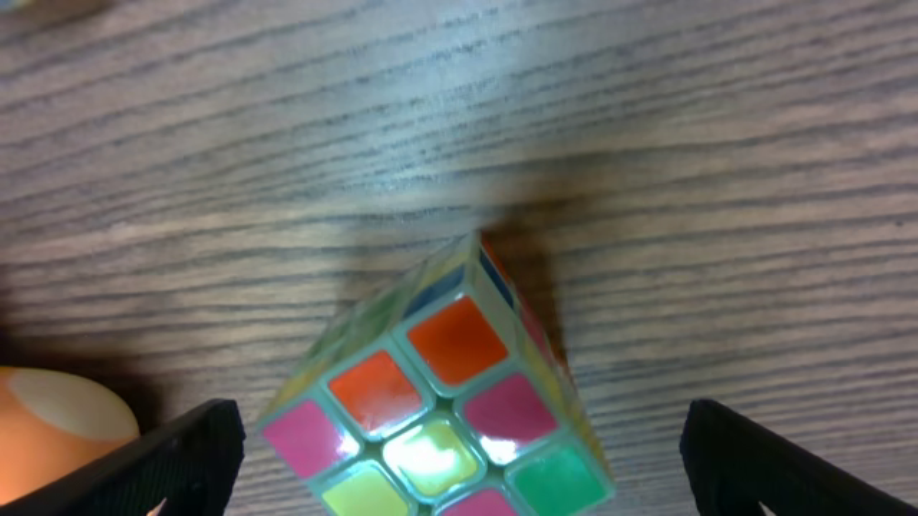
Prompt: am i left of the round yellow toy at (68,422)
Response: Nope

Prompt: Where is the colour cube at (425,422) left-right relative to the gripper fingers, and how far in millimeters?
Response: 6 millimeters left

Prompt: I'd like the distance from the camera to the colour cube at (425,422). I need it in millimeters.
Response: Around 95 millimeters

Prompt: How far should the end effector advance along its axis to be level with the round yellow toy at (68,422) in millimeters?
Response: Around 25 millimeters

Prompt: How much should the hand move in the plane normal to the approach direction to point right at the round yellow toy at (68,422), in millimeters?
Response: 108 millimeters left / 25 millimeters down

